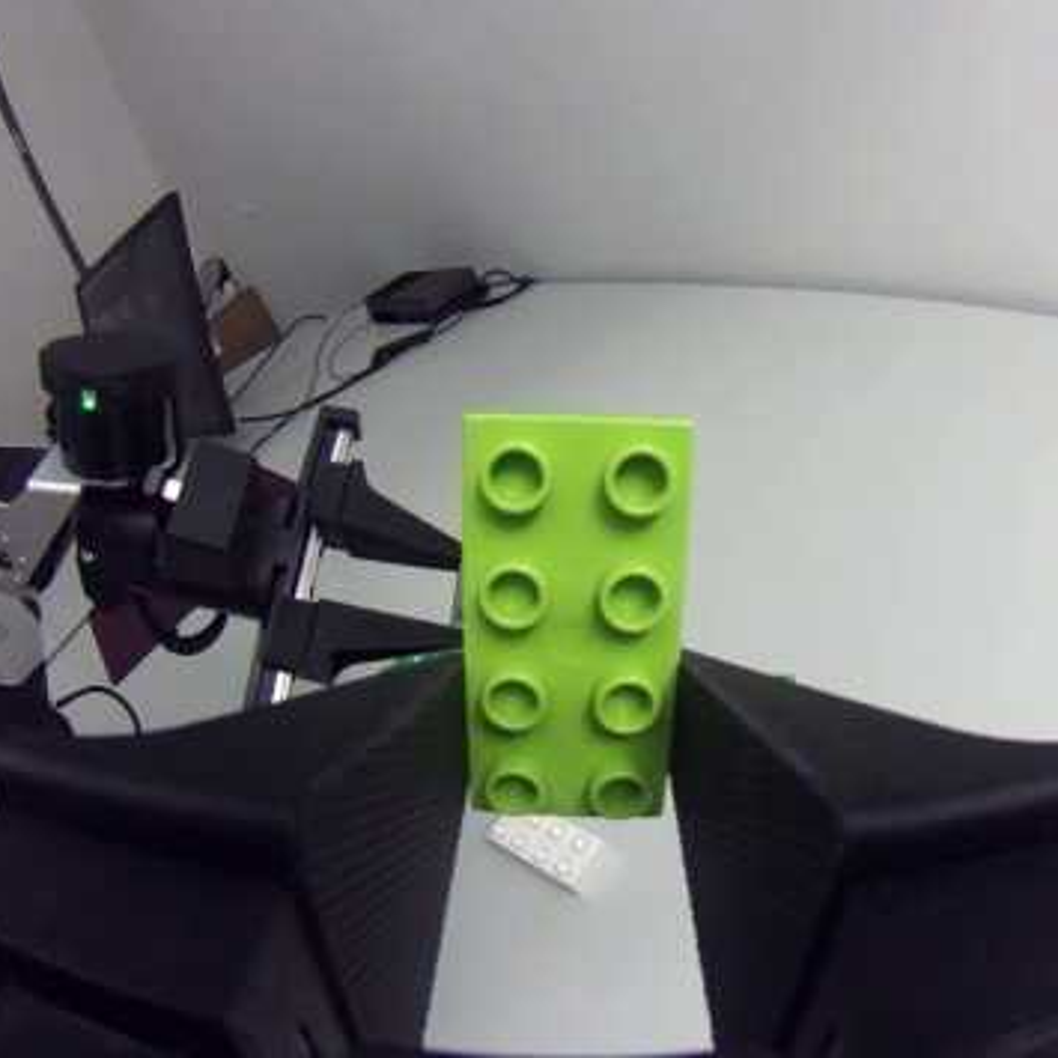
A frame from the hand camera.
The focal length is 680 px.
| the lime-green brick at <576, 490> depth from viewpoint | 9.5 centimeters |
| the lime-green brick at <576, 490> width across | 3.1 centimeters |
